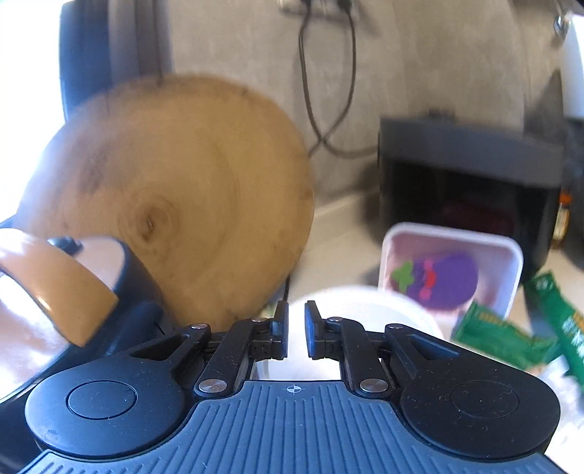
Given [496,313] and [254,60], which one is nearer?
[496,313]

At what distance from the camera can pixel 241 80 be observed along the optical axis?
352 millimetres

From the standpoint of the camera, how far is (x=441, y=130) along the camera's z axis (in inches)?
11.46

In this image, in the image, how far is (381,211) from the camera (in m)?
0.443

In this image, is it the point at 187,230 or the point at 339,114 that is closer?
the point at 187,230

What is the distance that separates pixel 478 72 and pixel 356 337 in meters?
0.651

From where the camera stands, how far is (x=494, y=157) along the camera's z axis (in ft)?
0.814

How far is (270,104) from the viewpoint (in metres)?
0.298

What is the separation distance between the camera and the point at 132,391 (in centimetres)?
5.3

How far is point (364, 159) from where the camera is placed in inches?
21.92

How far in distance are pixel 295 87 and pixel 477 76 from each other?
424mm

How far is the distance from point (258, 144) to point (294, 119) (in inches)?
6.63

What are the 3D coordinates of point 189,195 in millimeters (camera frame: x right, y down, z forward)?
(-111, -49, 274)

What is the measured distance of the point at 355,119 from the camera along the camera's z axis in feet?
1.672

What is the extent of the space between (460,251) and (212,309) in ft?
0.955

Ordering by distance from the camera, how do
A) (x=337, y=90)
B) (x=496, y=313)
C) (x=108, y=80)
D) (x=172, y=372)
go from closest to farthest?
(x=172, y=372) < (x=496, y=313) < (x=108, y=80) < (x=337, y=90)

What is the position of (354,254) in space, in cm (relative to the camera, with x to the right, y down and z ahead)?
(11.0, 2.4, 47.3)

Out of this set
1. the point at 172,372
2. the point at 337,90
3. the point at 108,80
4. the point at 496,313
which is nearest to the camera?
the point at 172,372

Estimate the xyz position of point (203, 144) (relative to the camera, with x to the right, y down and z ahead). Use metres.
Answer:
(-0.099, -0.107, 0.275)

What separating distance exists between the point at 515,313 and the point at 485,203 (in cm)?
16.3

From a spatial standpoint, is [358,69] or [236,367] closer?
[236,367]

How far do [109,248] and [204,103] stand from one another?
0.200 meters

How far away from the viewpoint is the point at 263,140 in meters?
0.297
